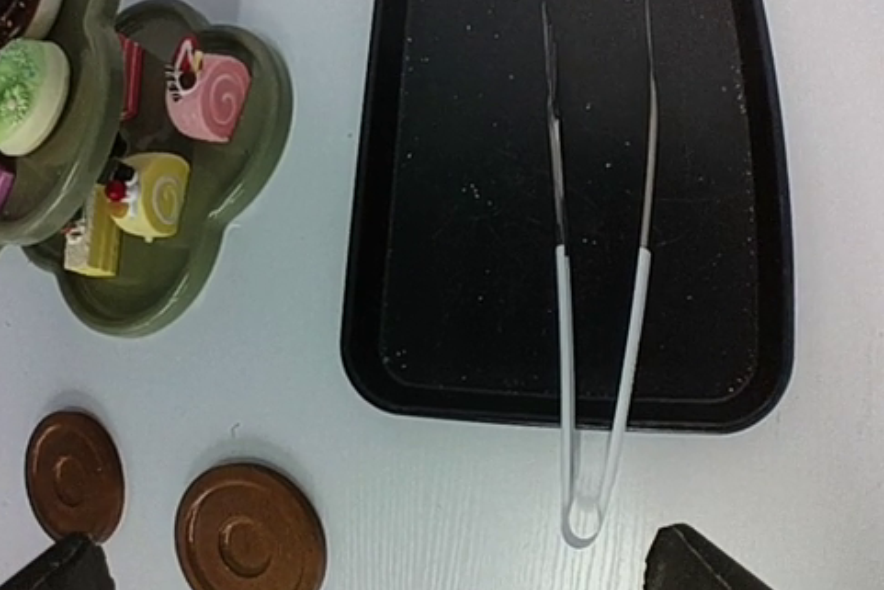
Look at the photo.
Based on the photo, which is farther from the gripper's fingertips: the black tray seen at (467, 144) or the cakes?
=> cakes
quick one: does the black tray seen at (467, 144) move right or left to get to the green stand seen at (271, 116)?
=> left
